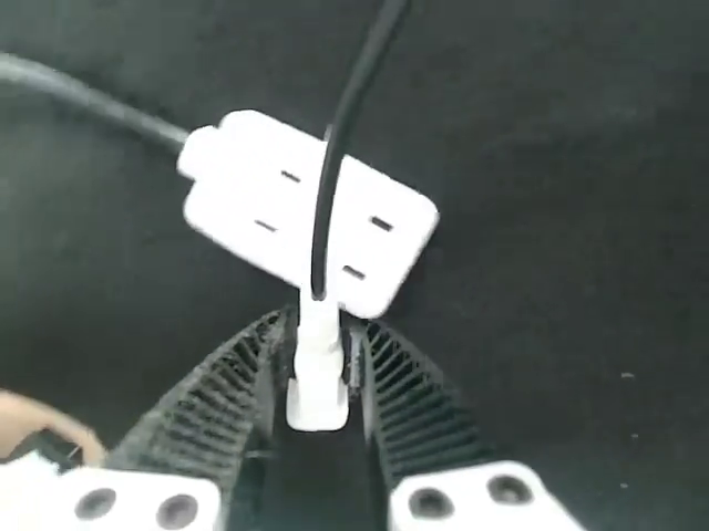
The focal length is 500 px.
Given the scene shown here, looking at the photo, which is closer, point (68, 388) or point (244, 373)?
point (244, 373)

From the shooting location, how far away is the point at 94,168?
12.8cm

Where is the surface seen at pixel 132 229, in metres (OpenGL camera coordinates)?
(-0.061, 0.010, -0.132)

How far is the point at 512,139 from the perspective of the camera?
116 millimetres

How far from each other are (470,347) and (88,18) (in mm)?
122

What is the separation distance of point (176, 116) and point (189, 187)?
18 mm

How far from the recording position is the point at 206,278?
134mm

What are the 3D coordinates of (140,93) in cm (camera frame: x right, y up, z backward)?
(-5.4, 4.2, -12.1)

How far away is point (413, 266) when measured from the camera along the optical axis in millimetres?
128

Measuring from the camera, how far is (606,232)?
4.71 inches

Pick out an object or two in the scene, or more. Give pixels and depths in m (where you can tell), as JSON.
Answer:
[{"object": "white outlet socket", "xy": [305, 227]}, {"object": "small white two-prong plug", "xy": [318, 382], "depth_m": 0.123}]

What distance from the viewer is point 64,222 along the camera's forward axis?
13.2 centimetres

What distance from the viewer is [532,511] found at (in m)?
0.076

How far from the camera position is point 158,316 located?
0.138m

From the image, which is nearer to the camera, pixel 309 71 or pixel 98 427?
pixel 309 71

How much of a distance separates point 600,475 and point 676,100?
9.8 centimetres

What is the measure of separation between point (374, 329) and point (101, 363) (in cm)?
8.2

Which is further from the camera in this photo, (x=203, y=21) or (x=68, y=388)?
(x=68, y=388)
